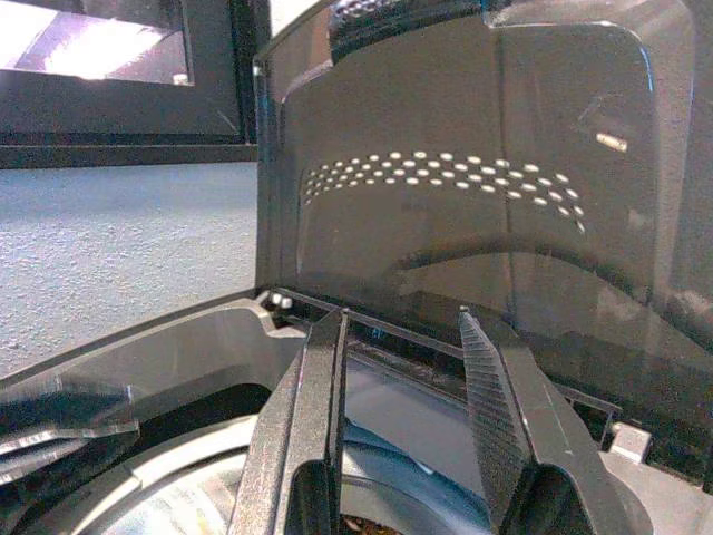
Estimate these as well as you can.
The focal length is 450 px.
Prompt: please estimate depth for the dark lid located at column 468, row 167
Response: It's about 30.4 cm away.

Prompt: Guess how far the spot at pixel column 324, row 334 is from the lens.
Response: Around 9.0 cm.

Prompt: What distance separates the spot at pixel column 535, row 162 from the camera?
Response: Somewhere near 26.8 cm.

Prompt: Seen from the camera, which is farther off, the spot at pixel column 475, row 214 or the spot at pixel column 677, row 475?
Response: The spot at pixel column 475, row 214 is further away.

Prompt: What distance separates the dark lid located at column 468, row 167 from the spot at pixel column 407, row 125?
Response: Best guess: 6.2 cm.

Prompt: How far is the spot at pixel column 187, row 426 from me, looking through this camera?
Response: The camera is 45.9 cm from the spot at pixel column 187, row 426.

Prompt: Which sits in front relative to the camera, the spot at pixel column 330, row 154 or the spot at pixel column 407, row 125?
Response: Going with the spot at pixel column 407, row 125.

